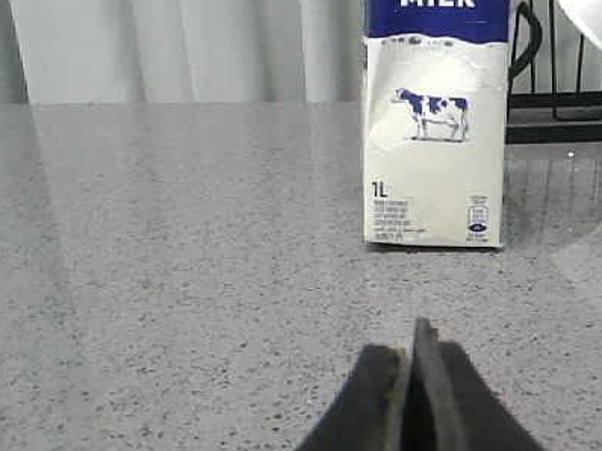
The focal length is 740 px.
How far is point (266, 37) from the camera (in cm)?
78.0
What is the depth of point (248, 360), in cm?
30.6
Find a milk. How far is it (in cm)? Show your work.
Pixel: (436, 76)
Opposite edges: (363, 73), (508, 70)
Span in the image = √((508 − 363)² + (73 − 70)²) = 145 px
Real span ≈ 7.2 cm
Depth = focal length × real span / span in the image = 740 × 7.2 / 145 = 36.7 cm
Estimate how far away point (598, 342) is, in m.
0.312
